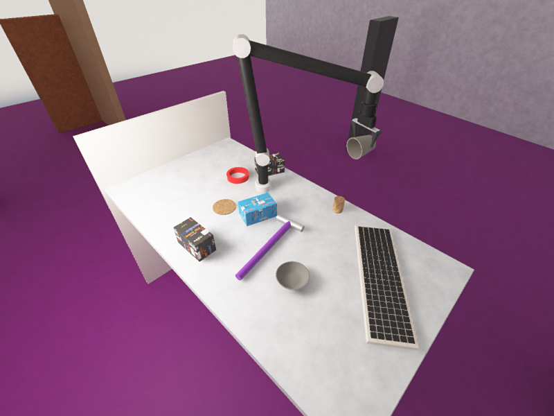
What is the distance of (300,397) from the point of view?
0.658 metres

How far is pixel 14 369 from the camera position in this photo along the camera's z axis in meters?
1.341

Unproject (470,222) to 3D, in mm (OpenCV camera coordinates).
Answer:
(1426, 110, 2107)

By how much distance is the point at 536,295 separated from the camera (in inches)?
65.21

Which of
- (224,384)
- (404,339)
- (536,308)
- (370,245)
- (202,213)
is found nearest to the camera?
(404,339)

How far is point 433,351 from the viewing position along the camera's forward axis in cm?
141.6

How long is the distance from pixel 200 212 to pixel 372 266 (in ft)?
2.199

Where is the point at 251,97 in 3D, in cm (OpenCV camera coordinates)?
(-8.6, -37.6, 97.3)

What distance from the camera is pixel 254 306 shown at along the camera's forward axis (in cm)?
83.0

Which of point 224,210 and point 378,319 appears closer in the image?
point 378,319

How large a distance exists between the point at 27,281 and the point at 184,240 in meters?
1.450

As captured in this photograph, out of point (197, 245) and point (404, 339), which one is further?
point (197, 245)

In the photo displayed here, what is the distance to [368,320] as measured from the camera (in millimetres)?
784

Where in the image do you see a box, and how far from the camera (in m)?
(257, 209), 1.054 m

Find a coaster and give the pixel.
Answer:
(224, 206)

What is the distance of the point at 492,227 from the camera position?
2075mm

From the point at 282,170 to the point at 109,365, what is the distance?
4.054ft

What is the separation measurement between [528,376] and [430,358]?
0.434 metres

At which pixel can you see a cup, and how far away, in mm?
(356, 147), 1179 mm

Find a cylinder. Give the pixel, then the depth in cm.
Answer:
(338, 204), 110.5 cm

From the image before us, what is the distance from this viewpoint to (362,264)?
0.926 m
